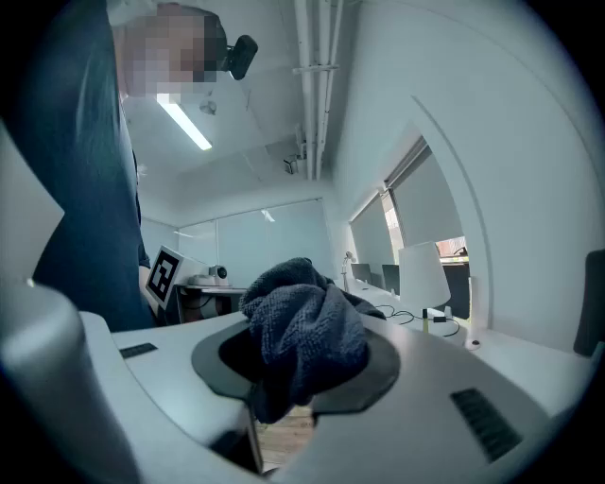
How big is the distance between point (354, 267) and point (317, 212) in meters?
1.29

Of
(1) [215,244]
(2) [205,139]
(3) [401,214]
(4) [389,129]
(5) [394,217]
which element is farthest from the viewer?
(1) [215,244]

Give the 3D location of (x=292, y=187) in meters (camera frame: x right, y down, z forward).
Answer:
(-0.205, -1.076, 2.901)

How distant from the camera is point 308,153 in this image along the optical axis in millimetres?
2097

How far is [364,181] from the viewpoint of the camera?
1.35 meters

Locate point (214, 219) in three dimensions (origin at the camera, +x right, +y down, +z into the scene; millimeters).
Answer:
(-1996, -429, 2921)

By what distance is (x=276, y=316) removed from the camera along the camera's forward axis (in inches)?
2.58

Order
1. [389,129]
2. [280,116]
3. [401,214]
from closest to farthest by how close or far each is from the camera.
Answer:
[389,129] < [401,214] < [280,116]

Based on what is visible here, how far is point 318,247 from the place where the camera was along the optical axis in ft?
8.88

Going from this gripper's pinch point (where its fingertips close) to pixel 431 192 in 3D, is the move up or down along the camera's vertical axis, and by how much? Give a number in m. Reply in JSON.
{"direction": "up", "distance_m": 0.362}

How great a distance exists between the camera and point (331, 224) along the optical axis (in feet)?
9.01

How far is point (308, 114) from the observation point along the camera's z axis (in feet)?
4.42

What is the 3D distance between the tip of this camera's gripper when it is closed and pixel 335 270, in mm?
2645

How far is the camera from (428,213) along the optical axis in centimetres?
80.0

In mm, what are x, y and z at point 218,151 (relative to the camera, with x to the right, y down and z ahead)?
(-1826, -1906, 2581)

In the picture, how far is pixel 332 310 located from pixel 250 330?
0.04 meters

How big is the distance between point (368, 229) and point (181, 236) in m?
4.11

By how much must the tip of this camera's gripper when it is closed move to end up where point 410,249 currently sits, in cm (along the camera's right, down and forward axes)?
(31.2, -2.4, 23.9)

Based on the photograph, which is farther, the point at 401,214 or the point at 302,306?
the point at 401,214

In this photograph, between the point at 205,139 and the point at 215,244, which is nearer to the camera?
the point at 205,139

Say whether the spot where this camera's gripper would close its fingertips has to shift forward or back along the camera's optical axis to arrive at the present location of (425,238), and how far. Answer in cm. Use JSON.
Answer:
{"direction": "forward", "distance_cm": 75.8}

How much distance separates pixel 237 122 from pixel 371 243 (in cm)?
298.7

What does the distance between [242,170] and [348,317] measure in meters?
3.63

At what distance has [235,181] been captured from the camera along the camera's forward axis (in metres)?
2.98

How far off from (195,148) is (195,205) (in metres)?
1.35

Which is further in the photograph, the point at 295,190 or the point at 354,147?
the point at 295,190

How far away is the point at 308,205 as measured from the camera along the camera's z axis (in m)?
2.84
